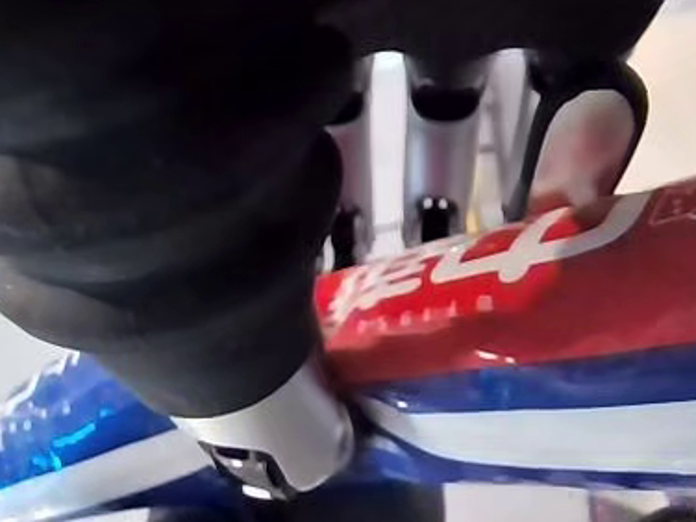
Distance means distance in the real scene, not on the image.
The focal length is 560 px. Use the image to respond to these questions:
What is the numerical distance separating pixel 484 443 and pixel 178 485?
0.08 m

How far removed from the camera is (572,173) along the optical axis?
101 millimetres

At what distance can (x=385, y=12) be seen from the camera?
0.221ft

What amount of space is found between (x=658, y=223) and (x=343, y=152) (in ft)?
0.21

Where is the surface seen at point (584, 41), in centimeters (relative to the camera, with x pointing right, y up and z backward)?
(3.4, 3.1, -8.0)

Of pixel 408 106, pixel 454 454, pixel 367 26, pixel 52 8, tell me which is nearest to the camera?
pixel 52 8

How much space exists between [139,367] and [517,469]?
0.06 m

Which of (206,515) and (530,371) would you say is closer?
(530,371)

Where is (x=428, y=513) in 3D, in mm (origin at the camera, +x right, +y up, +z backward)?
(23, -73, -150)

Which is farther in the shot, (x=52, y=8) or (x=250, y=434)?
(x=250, y=434)

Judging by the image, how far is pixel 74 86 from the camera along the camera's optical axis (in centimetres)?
4.6

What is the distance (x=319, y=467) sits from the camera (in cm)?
9.4

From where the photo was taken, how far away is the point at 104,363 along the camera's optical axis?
2.82 inches

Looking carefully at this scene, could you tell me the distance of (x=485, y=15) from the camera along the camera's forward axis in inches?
2.86

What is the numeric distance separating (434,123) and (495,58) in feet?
0.08

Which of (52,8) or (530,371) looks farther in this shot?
(530,371)

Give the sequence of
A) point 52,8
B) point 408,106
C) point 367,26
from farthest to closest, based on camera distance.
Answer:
point 408,106 > point 367,26 > point 52,8

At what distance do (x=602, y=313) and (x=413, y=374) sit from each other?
0.102 ft

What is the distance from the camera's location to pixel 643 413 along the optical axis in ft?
0.25

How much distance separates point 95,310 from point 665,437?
0.08 meters

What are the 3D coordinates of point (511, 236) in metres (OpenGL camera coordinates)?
(0.028, 0.004, -0.092)

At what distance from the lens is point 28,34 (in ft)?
0.15

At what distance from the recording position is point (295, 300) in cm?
7.2
